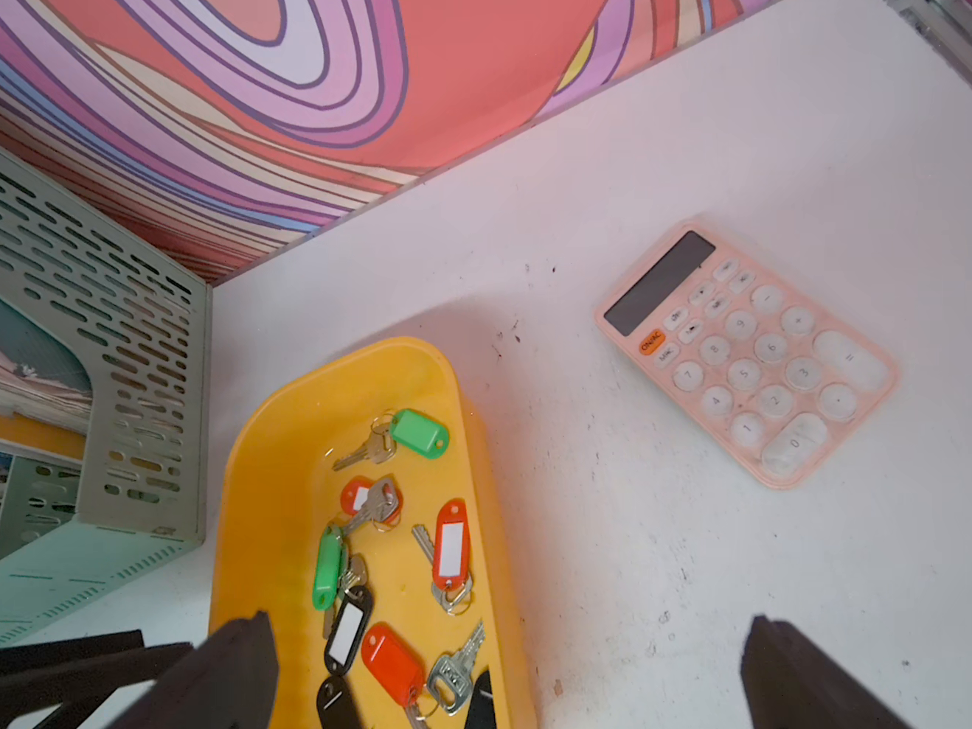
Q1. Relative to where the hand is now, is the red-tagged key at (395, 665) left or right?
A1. Left

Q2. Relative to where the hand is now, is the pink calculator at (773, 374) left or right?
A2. Right

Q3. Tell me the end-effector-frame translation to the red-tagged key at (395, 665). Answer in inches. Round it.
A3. Left by 3 inches, then down by 7 inches, then forward by 5 inches

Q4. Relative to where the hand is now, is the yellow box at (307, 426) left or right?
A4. Left

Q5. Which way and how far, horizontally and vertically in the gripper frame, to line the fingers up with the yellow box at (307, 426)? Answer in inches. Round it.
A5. Left by 6 inches, then down by 4 inches

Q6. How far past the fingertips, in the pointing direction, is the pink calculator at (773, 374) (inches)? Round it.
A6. 7 inches

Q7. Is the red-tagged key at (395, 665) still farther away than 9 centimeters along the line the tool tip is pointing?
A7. Yep

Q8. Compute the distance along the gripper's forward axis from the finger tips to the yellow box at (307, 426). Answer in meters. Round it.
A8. 0.24 meters

